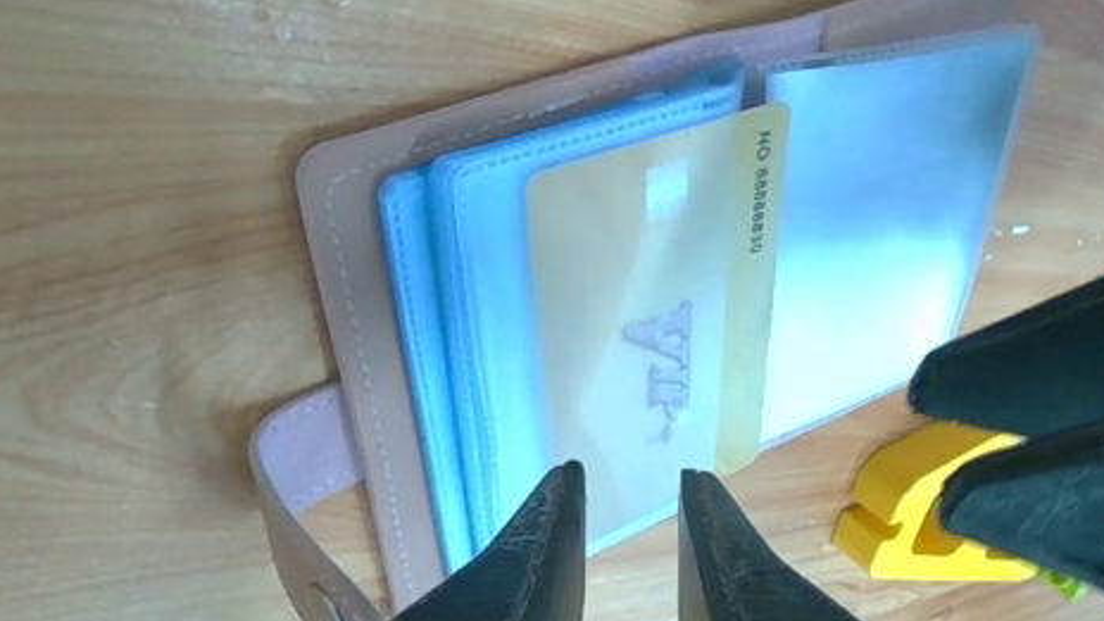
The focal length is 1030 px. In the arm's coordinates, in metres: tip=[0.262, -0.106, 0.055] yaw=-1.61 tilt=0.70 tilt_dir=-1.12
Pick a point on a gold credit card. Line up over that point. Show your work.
Gold credit card: pixel (653, 324)
Where the gripper would land: (495, 368)
Gap right in the picture ≈ 0.031 m
Gap up in the picture ≈ -0.002 m
Picture right, in the arm's axes = (cos(yaw), sin(yaw)) = (cos(-1.61), sin(-1.61)) = (-0.039, -0.999)
Picture up, in the arm's axes = (-sin(yaw), cos(yaw)) = (0.999, -0.039)
Move = gap right × picture right + gap up × picture up = 0.031 × (-0.039, -0.999) + (-0.002) × (0.999, -0.039) = (-0.003, -0.031) m
Goal = tip + move = (0.262, -0.106) + (-0.003, -0.031) = (0.259, -0.137) m
Length of the move = √((-0.003)² + (-0.031)²) = 0.031 m
Lined up to begin with (within 0.02 m)? 0.031 ≥ 0.02, so no
